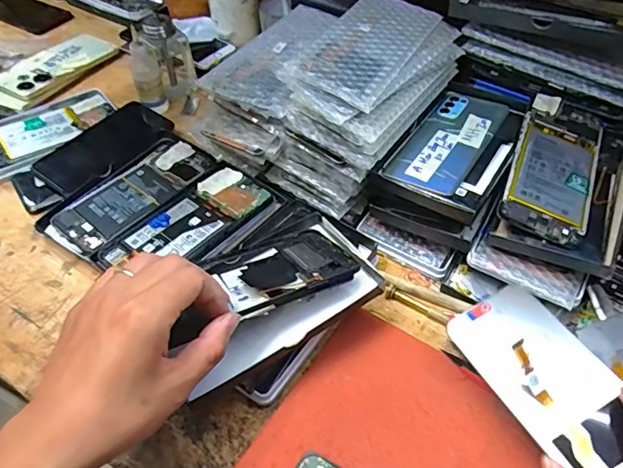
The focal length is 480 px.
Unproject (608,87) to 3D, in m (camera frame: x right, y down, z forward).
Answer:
(0.278, -0.137, 0.445)

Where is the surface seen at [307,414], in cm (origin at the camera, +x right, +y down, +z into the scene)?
(-0.3, 14.2, 38.0)

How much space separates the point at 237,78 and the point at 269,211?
0.13 metres

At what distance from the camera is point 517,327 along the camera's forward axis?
0.36 meters

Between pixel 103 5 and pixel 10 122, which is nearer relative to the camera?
pixel 10 122

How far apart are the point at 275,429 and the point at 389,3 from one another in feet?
1.34

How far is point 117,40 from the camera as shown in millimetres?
729

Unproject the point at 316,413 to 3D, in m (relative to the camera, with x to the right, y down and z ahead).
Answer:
(0.004, 0.141, 0.381)

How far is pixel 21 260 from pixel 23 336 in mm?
92

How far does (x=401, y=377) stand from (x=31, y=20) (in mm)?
867

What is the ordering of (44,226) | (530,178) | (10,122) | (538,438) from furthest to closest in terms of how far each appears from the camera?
1. (10,122)
2. (44,226)
3. (530,178)
4. (538,438)

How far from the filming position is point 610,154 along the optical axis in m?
0.46

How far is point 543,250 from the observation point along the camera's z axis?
0.40 metres

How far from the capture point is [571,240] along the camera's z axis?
1.304 feet

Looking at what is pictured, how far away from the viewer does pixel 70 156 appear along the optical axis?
0.58m

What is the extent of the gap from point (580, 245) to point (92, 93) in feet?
1.97

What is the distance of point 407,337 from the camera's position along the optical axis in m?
0.42

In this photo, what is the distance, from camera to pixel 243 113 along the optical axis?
1.556 ft

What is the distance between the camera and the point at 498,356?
0.36 metres

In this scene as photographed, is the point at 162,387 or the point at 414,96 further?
the point at 414,96

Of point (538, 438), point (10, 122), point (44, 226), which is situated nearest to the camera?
point (538, 438)

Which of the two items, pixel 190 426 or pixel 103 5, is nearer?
pixel 190 426

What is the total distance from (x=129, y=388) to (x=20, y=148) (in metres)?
0.44
